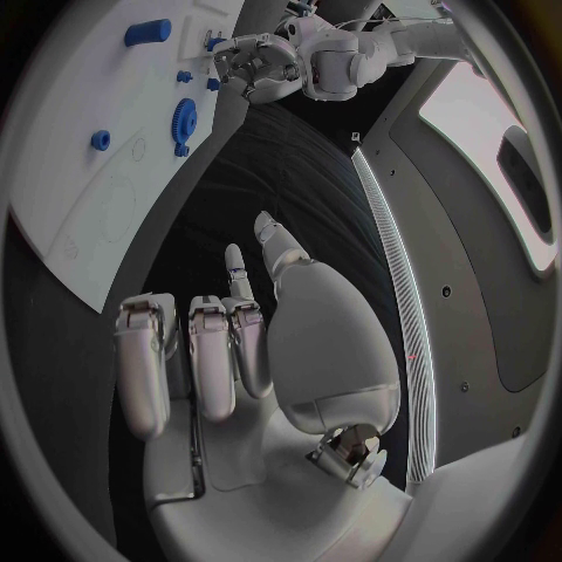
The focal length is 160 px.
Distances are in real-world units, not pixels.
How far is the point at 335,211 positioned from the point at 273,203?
0.637 metres

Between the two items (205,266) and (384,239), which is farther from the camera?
(384,239)

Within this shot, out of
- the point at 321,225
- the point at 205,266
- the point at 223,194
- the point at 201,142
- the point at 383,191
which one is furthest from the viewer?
the point at 383,191

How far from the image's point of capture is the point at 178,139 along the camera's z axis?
0.181 m

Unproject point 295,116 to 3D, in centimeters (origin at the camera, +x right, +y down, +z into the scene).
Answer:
(30.9, -215.3, 204.3)

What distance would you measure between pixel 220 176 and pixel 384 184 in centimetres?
201.0

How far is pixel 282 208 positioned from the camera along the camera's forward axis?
2.850 feet

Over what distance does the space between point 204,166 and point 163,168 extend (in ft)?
0.758

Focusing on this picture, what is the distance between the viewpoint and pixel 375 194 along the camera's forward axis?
1765 millimetres

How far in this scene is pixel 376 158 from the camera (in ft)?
6.063

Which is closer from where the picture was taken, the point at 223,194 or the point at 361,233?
the point at 223,194

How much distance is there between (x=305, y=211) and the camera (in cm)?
97.5

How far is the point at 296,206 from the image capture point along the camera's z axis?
0.949m

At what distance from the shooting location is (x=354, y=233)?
1.238 m

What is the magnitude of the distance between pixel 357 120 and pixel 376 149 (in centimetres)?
68.0

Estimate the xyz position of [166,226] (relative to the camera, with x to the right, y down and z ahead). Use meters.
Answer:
(-0.240, -0.095, 0.288)

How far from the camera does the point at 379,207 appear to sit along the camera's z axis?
1.652m

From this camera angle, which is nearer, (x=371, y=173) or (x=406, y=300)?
(x=406, y=300)

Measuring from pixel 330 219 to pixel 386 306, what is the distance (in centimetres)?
73.1

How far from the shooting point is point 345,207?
1.361 m

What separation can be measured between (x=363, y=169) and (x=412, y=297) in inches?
74.74

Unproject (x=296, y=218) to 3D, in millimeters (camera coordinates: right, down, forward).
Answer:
(118, -295, 899)

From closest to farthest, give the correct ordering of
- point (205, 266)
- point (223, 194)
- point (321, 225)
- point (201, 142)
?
point (201, 142), point (205, 266), point (223, 194), point (321, 225)
